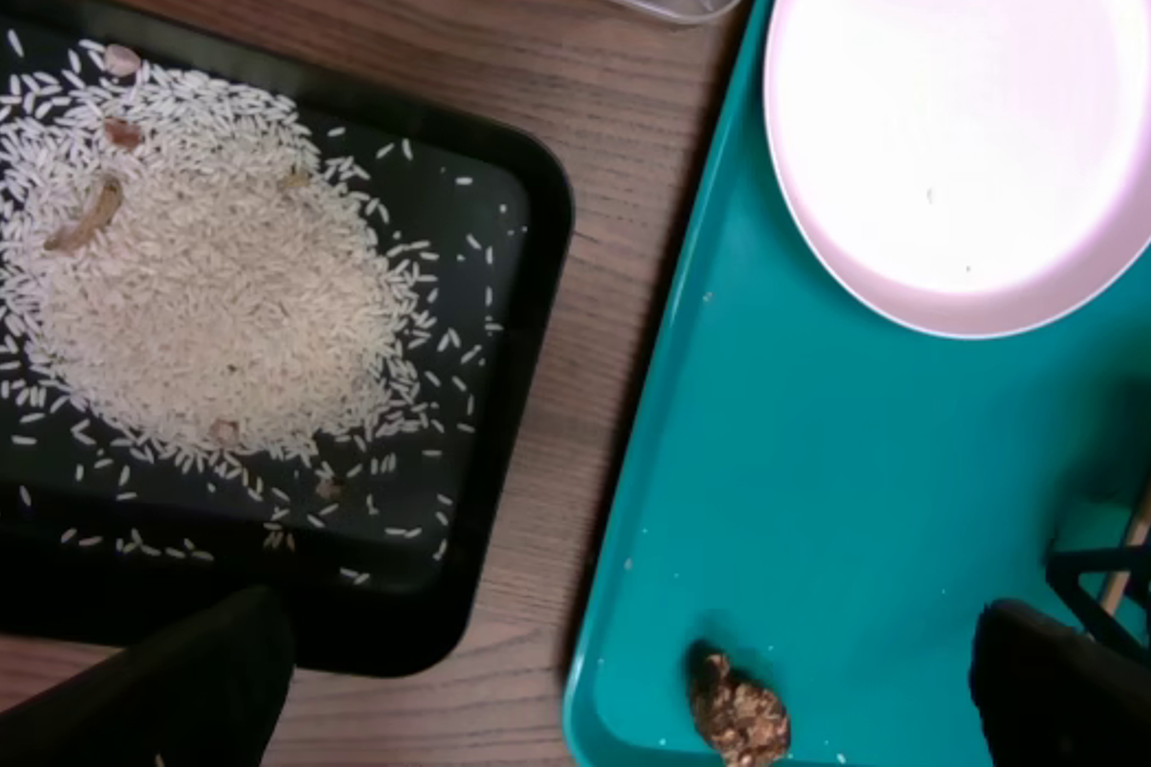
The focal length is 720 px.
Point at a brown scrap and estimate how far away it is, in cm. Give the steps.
Position in the image: (73, 238)
Edge pixels: (61, 250), (121, 183)
Apparent size = √((121 − 61)² + (250 − 183)²) = 90 px
Physical size ≈ 2.9 cm
Depth = focal length × physical size / apparent size = 720 × 2.9 / 90 = 23.2 cm
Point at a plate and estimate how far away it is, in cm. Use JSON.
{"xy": [991, 99], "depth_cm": 27.9}
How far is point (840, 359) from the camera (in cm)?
29.2
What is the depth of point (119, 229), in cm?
22.6
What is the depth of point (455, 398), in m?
0.263
